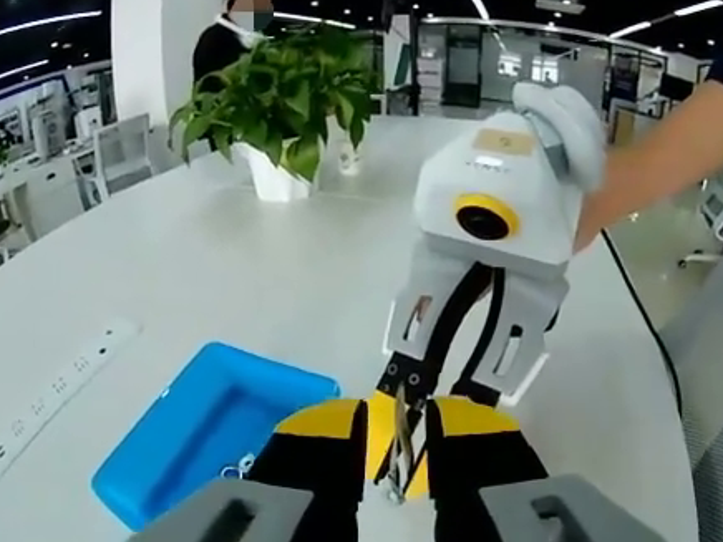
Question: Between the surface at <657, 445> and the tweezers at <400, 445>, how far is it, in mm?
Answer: ~236 mm

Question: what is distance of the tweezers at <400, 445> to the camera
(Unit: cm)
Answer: It's about 15.2 cm away.

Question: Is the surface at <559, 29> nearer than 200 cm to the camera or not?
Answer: No.

